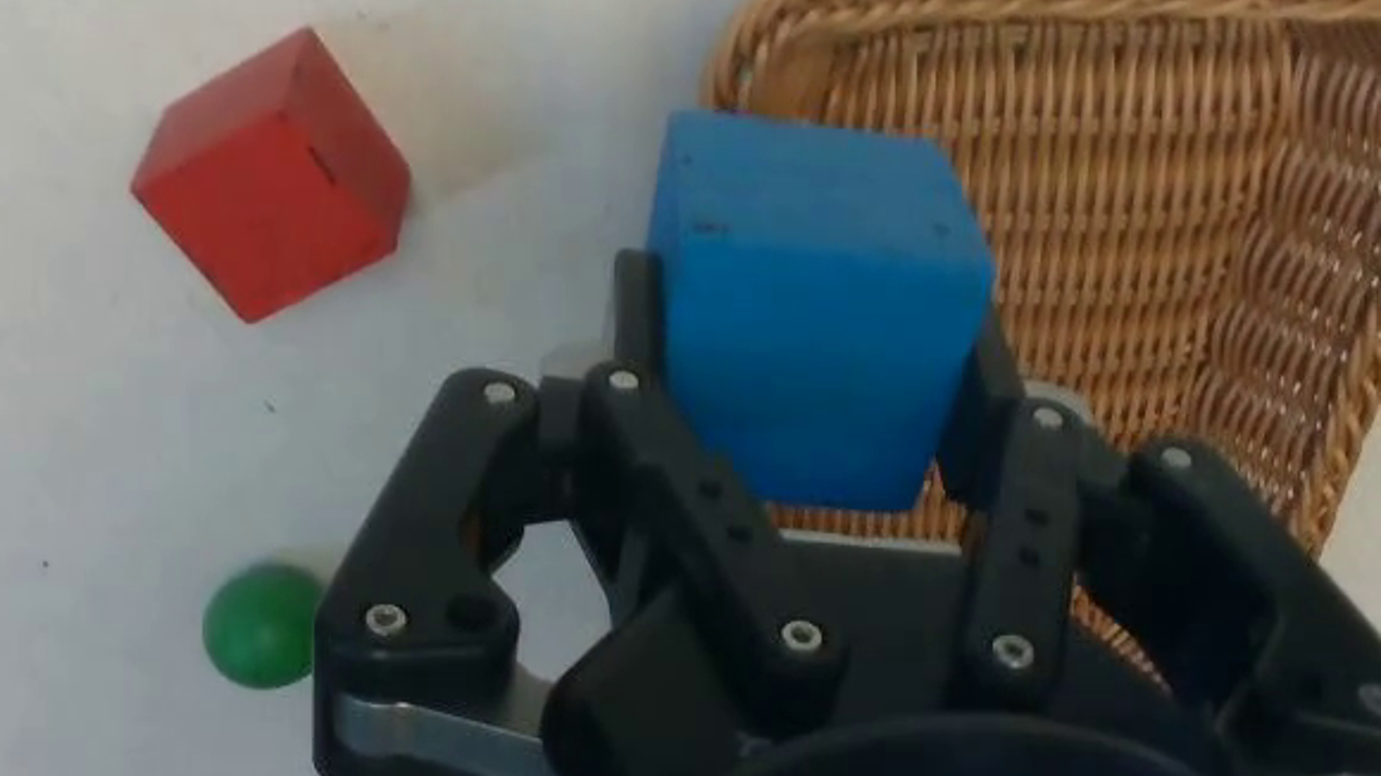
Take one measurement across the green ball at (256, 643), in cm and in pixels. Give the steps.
Real size: about 4.3 cm
Opposite edges: (250, 687), (268, 565)
Apparent size = sqrt((268 - 250)^2 + (687 - 565)^2) = 123 px
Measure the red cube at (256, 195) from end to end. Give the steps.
Real size: about 6.6 cm
Opposite edges: (181, 248), (372, 114)
Apparent size = sqrt((372 - 181)^2 + (248 - 114)^2) = 233 px
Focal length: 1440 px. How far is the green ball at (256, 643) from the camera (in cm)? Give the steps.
Distance from the camera = focal length * real size / apparent size = 1440 * 4.3 / 123 = 50.3 cm
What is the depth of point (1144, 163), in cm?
40.5
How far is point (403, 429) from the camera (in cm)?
48.5
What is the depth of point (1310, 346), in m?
0.41
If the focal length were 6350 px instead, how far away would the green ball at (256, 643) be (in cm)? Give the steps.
Distance from the camera = focal length * real size / apparent size = 6350 * 4.3 / 123 = 222.0 cm
